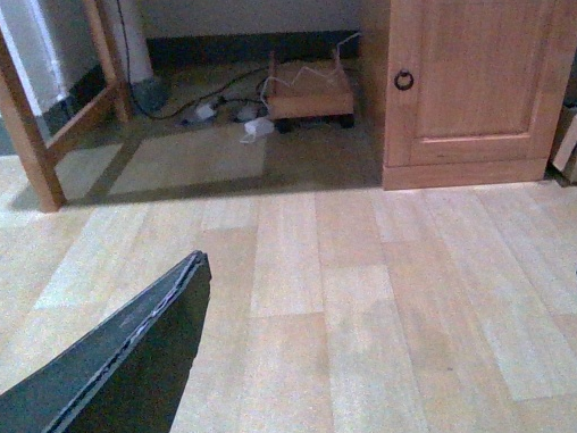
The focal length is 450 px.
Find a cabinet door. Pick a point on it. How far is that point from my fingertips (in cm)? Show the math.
Where the fingertips would meet: at (389, 269), depth ≈ 10.0 cm
Cabinet door: at (478, 59), depth ≈ 96.3 cm
Forward = object depth − fingertip depth = 96.3 − 10.0 = 86.3 cm
Right of the fingertips ≈ 25.8 cm
Down from the fingertips ≈ -25.3 cm
Distance = √(forward² + right² + down²) = √(86.3² + 25.8² + (-25.3)²) = 93.6 cm
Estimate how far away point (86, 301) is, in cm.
79.8
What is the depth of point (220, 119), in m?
1.438
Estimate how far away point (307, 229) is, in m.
0.968
